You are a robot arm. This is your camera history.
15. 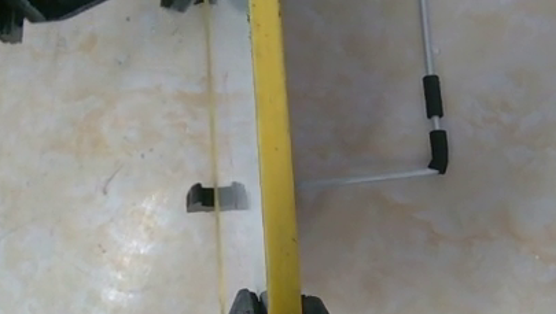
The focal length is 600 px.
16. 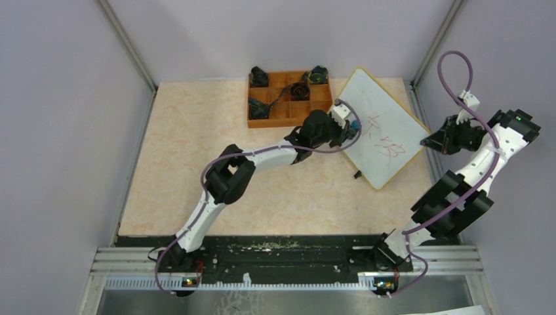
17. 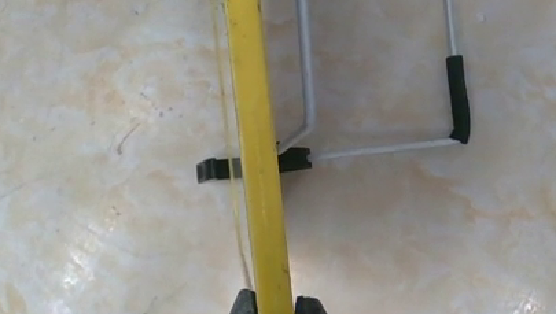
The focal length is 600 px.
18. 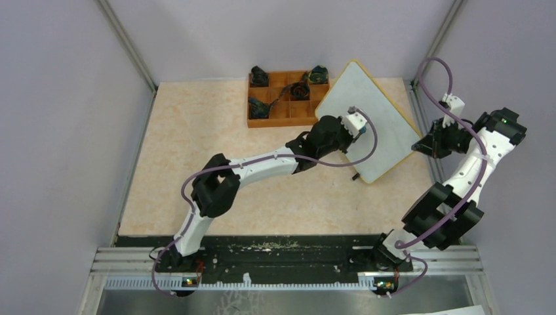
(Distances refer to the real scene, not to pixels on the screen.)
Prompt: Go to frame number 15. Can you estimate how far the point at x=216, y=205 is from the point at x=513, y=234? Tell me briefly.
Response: About 7.7 inches.

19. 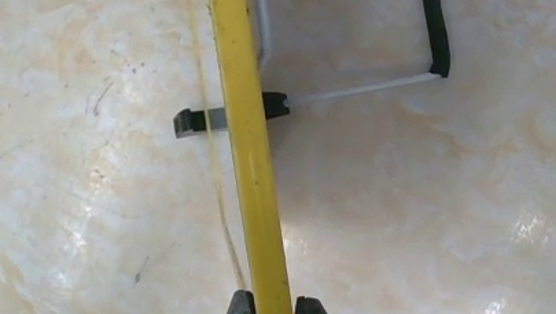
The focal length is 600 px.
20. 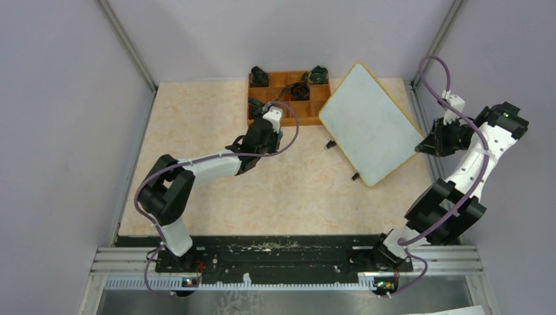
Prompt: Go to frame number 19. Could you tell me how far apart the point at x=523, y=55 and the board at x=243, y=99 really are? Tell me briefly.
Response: My estimate is 11.4 inches.

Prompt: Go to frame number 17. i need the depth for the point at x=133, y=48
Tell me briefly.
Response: 17.3 inches, roughly.

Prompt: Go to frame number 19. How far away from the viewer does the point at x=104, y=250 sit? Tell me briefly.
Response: About 16.5 inches from the camera.

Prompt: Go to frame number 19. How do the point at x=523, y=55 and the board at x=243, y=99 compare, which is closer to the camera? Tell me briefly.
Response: The board at x=243, y=99 is closer to the camera.

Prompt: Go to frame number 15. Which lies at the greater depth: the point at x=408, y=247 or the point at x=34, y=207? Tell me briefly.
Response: The point at x=34, y=207 is further away.

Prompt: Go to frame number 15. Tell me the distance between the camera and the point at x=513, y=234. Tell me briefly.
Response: Close to 13.6 inches.

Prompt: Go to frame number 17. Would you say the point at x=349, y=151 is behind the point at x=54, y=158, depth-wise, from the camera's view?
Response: no

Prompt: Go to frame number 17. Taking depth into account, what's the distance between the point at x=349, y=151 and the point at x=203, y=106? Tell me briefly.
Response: The distance is about 4.2 inches.

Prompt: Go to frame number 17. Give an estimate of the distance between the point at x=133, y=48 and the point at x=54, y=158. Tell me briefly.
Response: ~3.9 inches

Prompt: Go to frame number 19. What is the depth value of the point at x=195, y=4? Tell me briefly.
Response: That's 15.9 inches.

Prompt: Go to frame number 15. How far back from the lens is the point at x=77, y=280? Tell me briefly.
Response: Around 17.5 inches.

